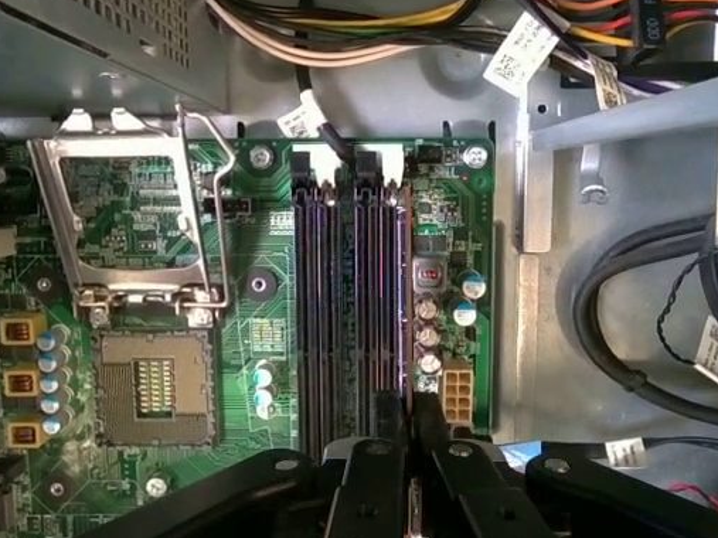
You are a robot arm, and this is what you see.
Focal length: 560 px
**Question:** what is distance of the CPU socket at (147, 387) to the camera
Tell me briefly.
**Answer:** About 19.5 centimeters from the camera.

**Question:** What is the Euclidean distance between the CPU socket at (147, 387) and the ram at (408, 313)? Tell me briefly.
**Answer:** Somewhere around 9.5 centimeters.

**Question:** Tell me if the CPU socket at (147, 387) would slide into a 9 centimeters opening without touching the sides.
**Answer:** Yes

